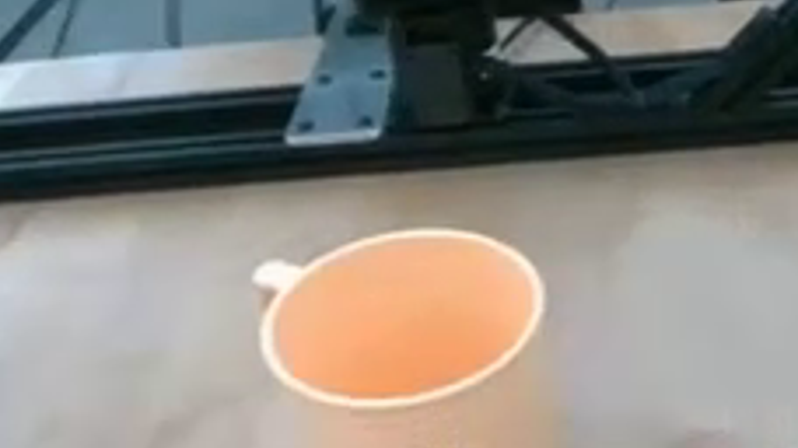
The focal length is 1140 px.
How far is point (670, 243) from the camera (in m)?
0.510
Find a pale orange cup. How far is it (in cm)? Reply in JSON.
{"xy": [404, 320], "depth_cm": 37.6}
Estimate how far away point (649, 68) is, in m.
0.604
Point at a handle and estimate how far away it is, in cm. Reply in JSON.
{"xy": [274, 274], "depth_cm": 38.3}
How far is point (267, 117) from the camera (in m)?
0.619
